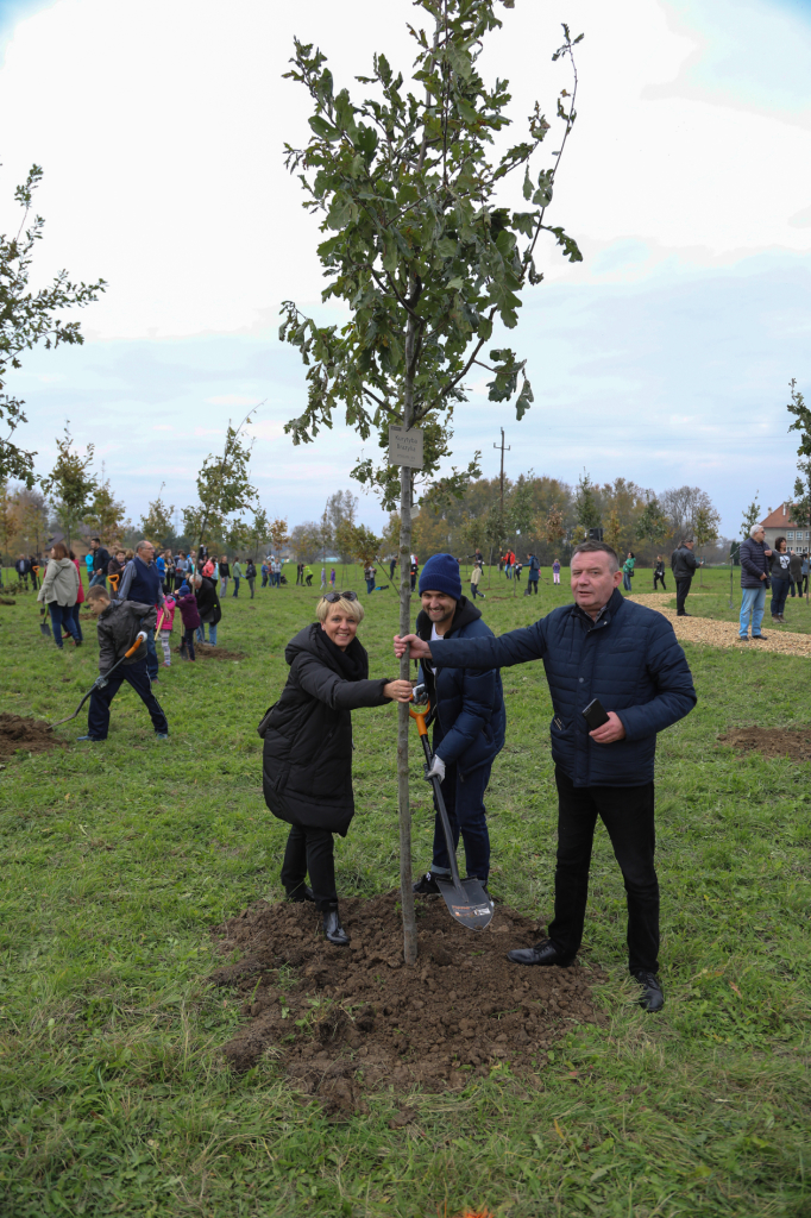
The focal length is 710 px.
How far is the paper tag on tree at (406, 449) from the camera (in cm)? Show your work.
Opposite edges: (403, 426), (403, 466)
True size ≈ 18.4 cm
Size in the image = 466 - 426 = 40 px
Depth = focal length × true size / size in the image = 710 × 18.4 / 40 = 326.6 cm
